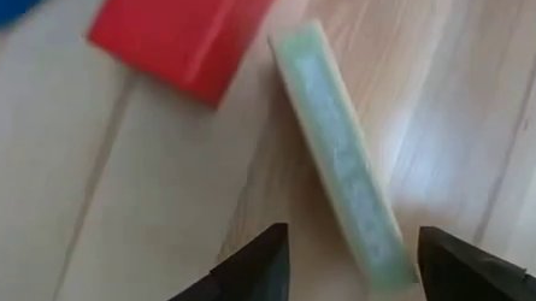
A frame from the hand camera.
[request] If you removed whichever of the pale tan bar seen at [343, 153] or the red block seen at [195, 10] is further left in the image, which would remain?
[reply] the pale tan bar
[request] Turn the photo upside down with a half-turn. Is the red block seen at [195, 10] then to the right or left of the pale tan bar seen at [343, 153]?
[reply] right
